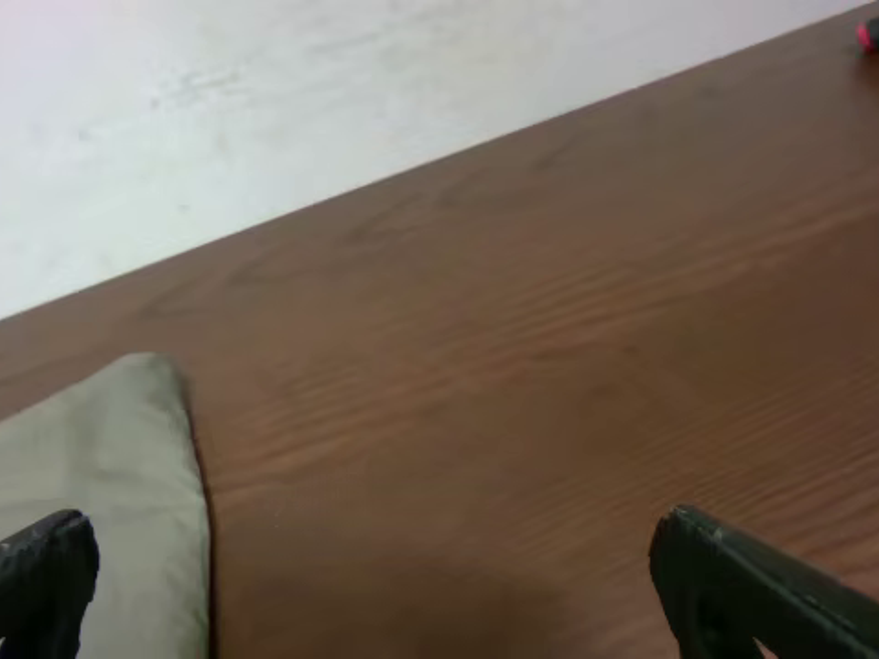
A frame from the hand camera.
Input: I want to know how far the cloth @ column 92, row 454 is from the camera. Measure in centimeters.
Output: 33.6 cm.
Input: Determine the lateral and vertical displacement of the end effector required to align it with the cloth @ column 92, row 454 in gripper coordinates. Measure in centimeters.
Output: 16.0 cm left, 13.9 cm down.
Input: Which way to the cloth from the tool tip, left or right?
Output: Left.
